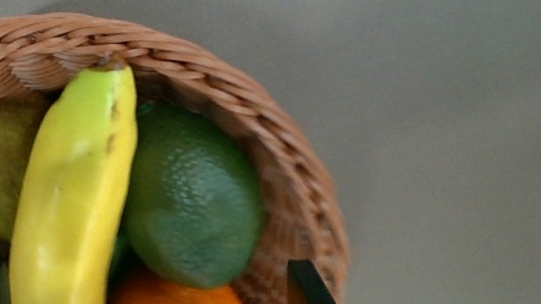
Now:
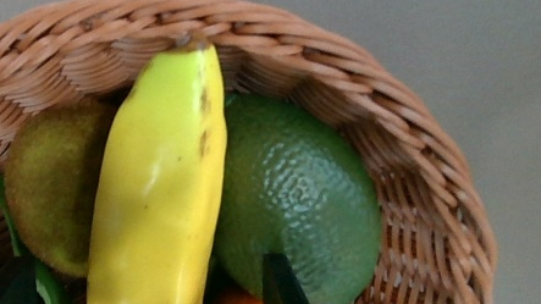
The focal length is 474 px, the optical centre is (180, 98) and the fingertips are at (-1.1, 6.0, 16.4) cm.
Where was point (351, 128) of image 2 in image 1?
[246, 141]
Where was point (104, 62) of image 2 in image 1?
[48, 67]
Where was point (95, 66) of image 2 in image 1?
[41, 69]
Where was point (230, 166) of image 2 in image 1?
[138, 163]
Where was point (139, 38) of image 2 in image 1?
[73, 53]
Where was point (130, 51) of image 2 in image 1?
[69, 61]
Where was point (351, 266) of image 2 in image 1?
[228, 252]
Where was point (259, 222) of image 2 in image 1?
[155, 210]
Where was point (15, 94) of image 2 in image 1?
out of view
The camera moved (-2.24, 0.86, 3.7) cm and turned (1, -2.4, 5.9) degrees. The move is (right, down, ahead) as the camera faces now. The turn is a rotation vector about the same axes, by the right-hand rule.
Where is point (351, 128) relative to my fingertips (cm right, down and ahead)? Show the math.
Same point in image 1: (246, 141)
Lens distortion: small
Corrected for the turn = (246, 141) rotated by (-1, 2.4, -5.9) degrees = (271, 142)
Shift in x = 271 - 351 = -80 px
Pixels from centre = 271 - 180 = 91 px
Depth = (focal length × move right - pixels from centre × move ahead) / shift = (474 × (-2.24) - 91 × 3.7) / (-80) = (-1061.76 - 336.7) / (-80) = -1398.46 / (-80) = 17.5 cm
Right of the camera = (x - centre x) × depth / focal length = (351 - 180) × 17.5 / 474 = 6.3 cm
Down from the camera = (y - centre y) × depth / focal length = (128 - 98) × 17.5 / 474 = 1.1 cm
From the fingertips = (right, down, depth) - fingertips = (6.3, 1.1, 17.5) - (-1.1, 6.0, 16.4) = (7.4, -4.9, 1.1) cm
Would closing now pinch that exact spot? no
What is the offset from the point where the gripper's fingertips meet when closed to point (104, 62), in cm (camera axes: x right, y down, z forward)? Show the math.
Same point in image 1: (48, 67)
Lens distortion: small
Corrected for the turn = (48, 67) rotated by (-1, 2.4, -5.9) degrees = (67, 88)
Shift in x = 67 - 104 = -37 px
Pixels from centre = 67 - 180 = -113 px
Depth = (focal length × move right - pixels from centre × move ahead) / shift = (474 × (-2.24) - (-113) × 3.7) / (-37) = (-1061.76 - (-418.1)) / (-37) = -643.66 / (-37) = 17.4 cm
Right of the camera = (x - centre x) × depth / focal length = (104 - 180) × 17.4 / 474 = -2.8 cm
Down from the camera = (y - centre y) × depth / focal length = (62 - 98) × 17.4 / 474 = -1.3 cm
From the fingertips = (right, down, depth) - fingertips = (-2.8, -1.3, 17.4) - (-1.1, 6.0, 16.4) = (-1.7, -7.3, 1.0) cm
Would closing now pinch that exact spot? no
